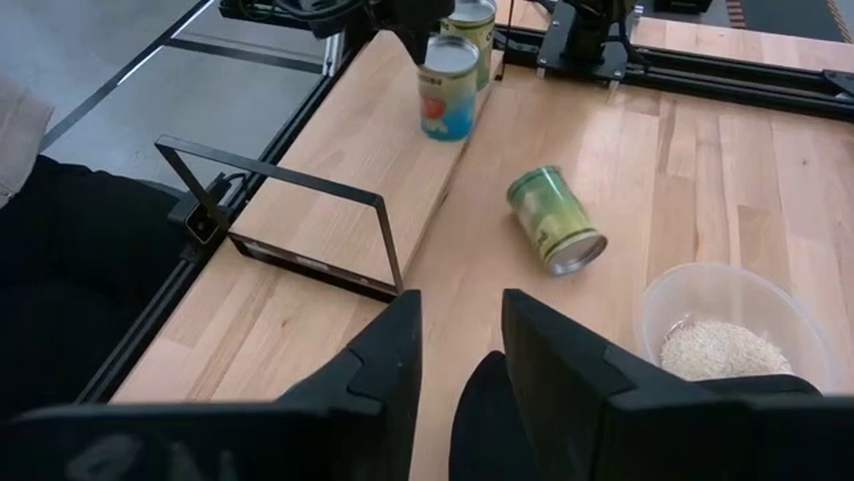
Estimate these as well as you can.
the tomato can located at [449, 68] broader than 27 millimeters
Yes
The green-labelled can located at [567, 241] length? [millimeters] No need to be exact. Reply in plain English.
Physically, the green-labelled can located at [567, 241] is about 115 millimeters in length.
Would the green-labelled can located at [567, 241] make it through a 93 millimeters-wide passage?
Yes
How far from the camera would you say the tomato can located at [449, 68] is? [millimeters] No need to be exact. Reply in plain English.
The distance between the lens and the tomato can located at [449, 68] is 451 millimeters.
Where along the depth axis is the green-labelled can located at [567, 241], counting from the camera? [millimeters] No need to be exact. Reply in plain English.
The depth at the green-labelled can located at [567, 241] is 415 millimeters.
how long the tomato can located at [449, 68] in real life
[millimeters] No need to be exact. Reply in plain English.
The longest visible dimension of the tomato can located at [449, 68] is 113 millimeters.
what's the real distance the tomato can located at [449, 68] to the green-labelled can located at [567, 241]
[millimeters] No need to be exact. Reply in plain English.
The tomato can located at [449, 68] and the green-labelled can located at [567, 241] are 215 millimeters apart.
